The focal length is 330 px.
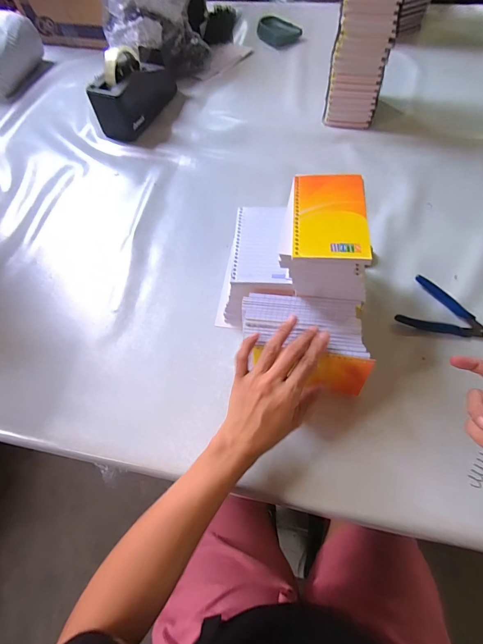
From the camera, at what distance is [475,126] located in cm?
62.7

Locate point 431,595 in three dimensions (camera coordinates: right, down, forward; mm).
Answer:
(265, 381, 454)

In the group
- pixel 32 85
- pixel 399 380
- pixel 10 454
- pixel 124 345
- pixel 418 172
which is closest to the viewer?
pixel 399 380

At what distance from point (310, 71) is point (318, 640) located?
968mm

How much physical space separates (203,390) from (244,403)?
0.348 ft

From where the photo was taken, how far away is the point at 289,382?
32.1cm

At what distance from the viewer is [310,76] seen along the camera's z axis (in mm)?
716

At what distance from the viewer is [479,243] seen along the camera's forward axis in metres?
0.500

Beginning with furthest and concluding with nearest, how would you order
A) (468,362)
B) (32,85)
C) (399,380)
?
(32,85)
(399,380)
(468,362)

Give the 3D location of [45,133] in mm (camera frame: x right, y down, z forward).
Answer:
(-412, -395, 686)

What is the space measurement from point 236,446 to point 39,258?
1.474 feet

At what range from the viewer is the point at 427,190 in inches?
22.26

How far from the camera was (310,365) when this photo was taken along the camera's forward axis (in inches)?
12.92

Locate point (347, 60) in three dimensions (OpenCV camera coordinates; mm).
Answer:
(185, -454, 568)

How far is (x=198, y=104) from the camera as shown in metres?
0.714

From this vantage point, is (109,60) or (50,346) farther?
(109,60)

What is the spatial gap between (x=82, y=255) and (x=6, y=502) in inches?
39.27

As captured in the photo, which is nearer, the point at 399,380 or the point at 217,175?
the point at 399,380

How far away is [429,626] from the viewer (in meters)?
0.417

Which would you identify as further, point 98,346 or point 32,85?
point 32,85

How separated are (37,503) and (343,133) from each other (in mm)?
1331

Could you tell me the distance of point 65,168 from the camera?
627 mm

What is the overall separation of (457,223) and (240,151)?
1.342 feet
